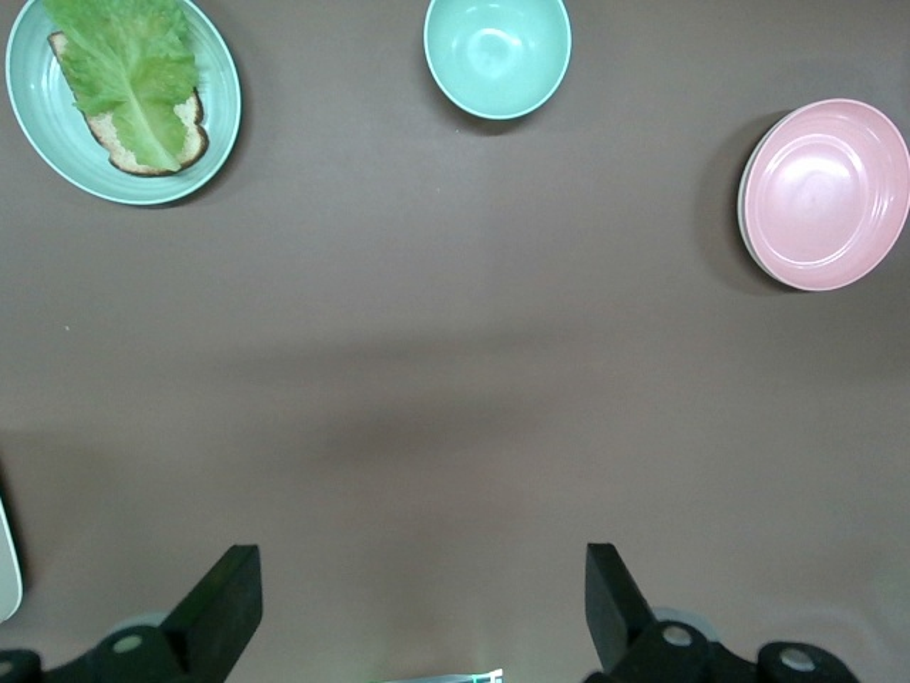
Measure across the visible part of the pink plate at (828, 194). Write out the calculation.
Real size ≈ 20.1 cm
Opposite edges: (822, 101), (822, 290)
Size in pixels = 290 − 101 = 189 px
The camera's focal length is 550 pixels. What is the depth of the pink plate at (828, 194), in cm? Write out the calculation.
Depth = focal length × real size ÷ size in pixels = 550 × 20.1 ÷ 189 = 58.5 cm
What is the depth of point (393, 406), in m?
0.61
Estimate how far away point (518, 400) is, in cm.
62.8
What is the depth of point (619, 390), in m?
0.64
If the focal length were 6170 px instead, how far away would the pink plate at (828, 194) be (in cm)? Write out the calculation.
Depth = focal length × real size ÷ size in pixels = 6170 × 20.1 ÷ 189 = 656.2 cm
